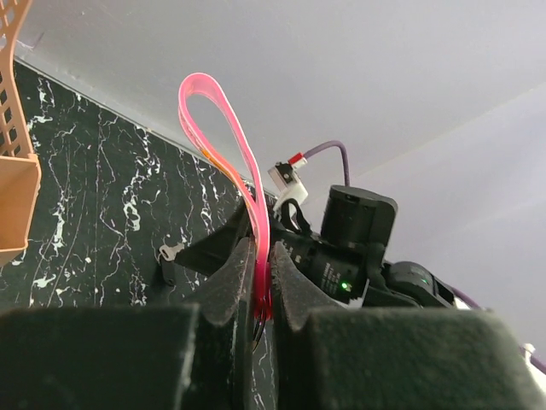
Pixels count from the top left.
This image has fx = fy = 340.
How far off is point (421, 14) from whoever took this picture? approx. 54.9cm
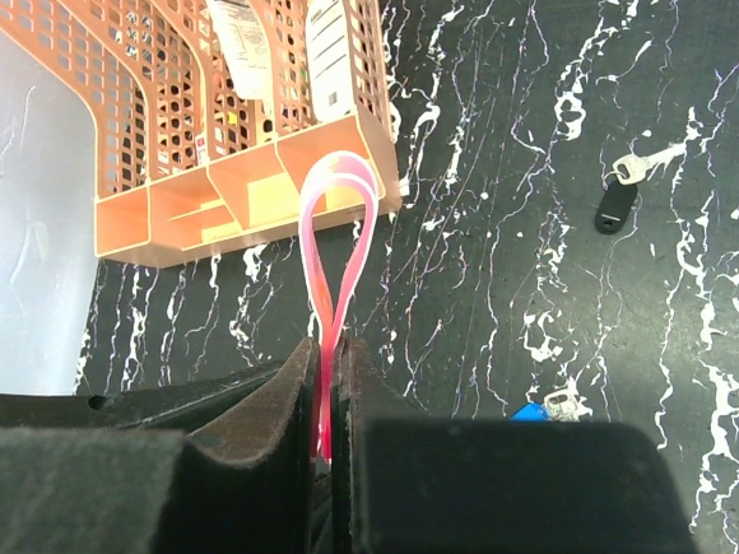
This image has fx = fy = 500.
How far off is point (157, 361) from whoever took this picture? approx. 59.7cm
